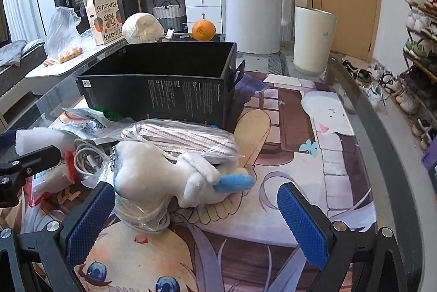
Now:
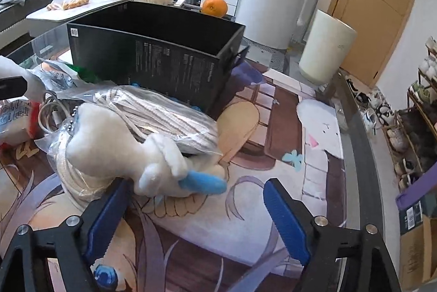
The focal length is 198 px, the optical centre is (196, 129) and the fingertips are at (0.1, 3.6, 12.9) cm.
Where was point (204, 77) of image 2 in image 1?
[214, 98]
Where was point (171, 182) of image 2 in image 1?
[208, 189]
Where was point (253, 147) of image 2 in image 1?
[271, 146]
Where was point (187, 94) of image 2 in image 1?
[203, 117]
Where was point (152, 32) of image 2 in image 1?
[158, 69]
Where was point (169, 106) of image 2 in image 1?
[189, 128]
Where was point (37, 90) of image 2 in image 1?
[68, 141]
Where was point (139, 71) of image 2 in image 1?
[156, 106]
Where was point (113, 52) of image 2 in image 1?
[127, 94]
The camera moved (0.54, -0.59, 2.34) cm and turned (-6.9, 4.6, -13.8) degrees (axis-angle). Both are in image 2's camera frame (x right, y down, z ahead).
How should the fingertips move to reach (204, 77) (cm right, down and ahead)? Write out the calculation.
Match in image 1: (214, 98)
Lens distortion: small
Without the rotation = (214, 98) rotated by (6.9, -4.6, 13.8) degrees = (208, 77)
Parallax in x = 208 - 204 = 4 px, too small to triangulate
Estimated depth ≈ 15.4 cm
Right of the camera ≈ 0.6 cm
Down from the camera ≈ -4.2 cm
From the fingertips = (right, down, depth) - fingertips = (0.6, -4.2, 15.4) - (0.1, 3.6, 12.9) = (0.5, -7.8, 2.5) cm
Between the fingers? no
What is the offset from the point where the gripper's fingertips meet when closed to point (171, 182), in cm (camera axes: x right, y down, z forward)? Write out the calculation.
Match in image 1: (208, 189)
Lens distortion: small
Without the rotation = (208, 189) rotated by (6.9, -4.6, 13.8) degrees = (181, 163)
Parallax in y = 163 - 182 = -19 px
Pixels from centre = 163 - 129 = 34 px
Depth = (focal length × move down - pixels from centre × move ahead) / parallax = (198 × (-0.59) - 34 × 2.34) / (-19) = (-116.82 - 79.56) / (-19) = -196.38 / (-19) = 10.3 cm
Right of the camera = (x - centre x) × depth / focal length = (171 - 196) × 10.3 / 198 = -1.3 cm
Down from the camera = (y - centre y) × depth / focal length = (182 - 129) × 10.3 / 198 = 2.8 cm
From the fingertips = (right, down, depth) - fingertips = (-1.3, 2.8, 10.3) - (0.1, 3.6, 12.9) = (-1.4, -0.8, -2.6) cm
Between the fingers? maybe
